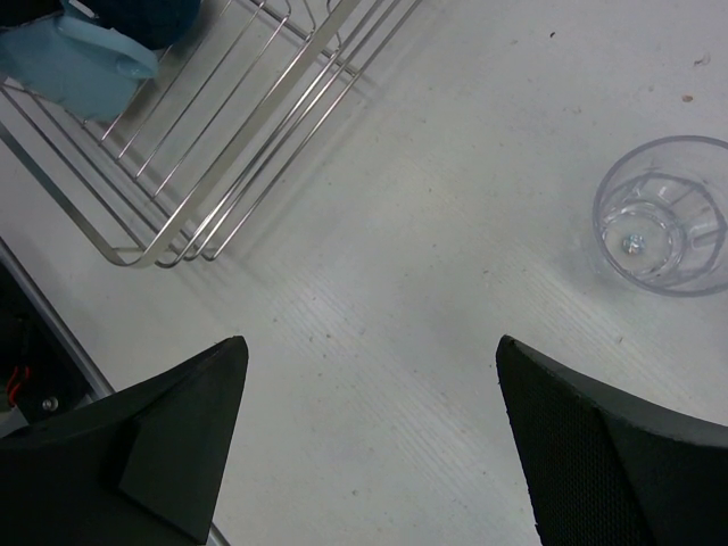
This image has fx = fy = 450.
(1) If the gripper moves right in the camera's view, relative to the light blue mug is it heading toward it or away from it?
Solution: away from it
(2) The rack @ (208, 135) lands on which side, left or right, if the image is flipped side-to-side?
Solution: right
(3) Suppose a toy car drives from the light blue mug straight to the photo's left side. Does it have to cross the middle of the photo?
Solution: no
